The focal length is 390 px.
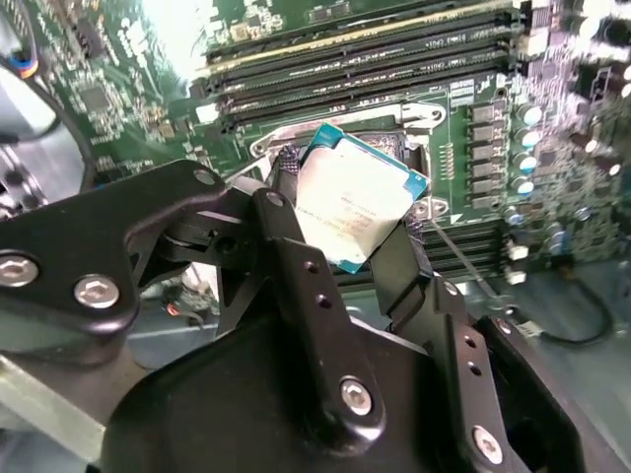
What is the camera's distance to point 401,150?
8.10 inches

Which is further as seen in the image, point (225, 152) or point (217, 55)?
point (225, 152)

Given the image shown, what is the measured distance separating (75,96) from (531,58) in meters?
0.219

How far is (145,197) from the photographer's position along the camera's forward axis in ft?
0.279

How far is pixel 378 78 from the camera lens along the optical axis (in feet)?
0.615

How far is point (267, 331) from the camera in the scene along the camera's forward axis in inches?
2.91

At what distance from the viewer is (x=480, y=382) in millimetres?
81

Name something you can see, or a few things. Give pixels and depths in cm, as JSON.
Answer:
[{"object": "cpu", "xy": [352, 201], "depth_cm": 14.5}]

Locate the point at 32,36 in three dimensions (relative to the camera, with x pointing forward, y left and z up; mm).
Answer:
(176, 128, 90)

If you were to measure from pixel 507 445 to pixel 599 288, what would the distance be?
0.707 ft

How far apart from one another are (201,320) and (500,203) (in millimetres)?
209

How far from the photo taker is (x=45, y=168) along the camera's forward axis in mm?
238

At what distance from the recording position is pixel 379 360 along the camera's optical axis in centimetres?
8.1

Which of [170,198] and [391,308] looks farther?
[391,308]

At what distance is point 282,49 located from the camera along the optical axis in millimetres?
180

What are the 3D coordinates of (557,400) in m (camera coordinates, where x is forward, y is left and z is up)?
(0.089, -0.056, -0.038)

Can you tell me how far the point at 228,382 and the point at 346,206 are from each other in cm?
9.5

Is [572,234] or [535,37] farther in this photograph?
[572,234]
